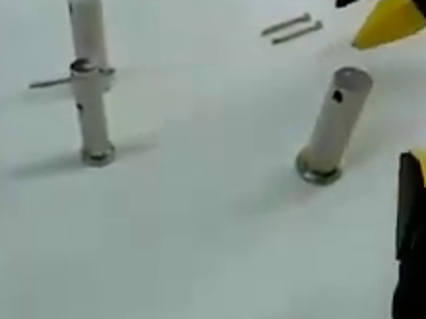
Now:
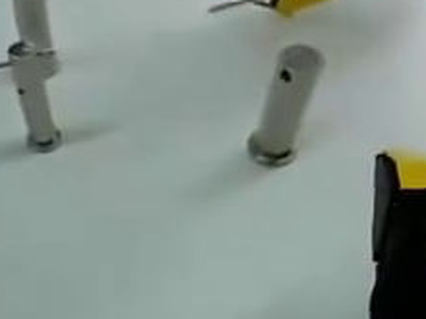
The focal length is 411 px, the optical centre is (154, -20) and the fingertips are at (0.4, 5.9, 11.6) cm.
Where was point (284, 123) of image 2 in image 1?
[333, 142]
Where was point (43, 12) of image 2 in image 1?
[100, 29]
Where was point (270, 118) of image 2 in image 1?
[319, 137]
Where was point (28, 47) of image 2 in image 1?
[90, 64]
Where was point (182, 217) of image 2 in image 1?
[231, 231]
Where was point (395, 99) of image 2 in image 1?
out of view
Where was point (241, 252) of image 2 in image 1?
[286, 266]
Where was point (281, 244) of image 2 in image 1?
[325, 259]
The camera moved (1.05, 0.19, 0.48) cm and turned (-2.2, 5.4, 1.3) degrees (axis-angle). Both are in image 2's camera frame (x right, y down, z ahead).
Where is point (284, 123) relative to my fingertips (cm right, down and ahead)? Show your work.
Match in image 1: (333, 142)
Lens distortion: too large to triangulate
Estimated depth: about 17.8 cm
Right of the camera: about 6.1 cm
Down from the camera: about 6.7 cm
From the fingertips = (right, down, depth) - fingertips = (6.1, 6.7, 17.8) - (0.4, 5.9, 11.6) = (5.7, 0.8, 6.2) cm
Between the fingers? no
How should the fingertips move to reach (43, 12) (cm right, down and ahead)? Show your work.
Match in image 1: (100, 29)
Lens distortion: too large to triangulate
Estimated depth: about 23.0 cm
Right of the camera: about -6.4 cm
Down from the camera: about 1.8 cm
From the fingertips = (right, down, depth) - fingertips = (-6.4, 1.8, 23.0) - (0.4, 5.9, 11.6) = (-6.8, -4.1, 11.4) cm
Between the fingers? no
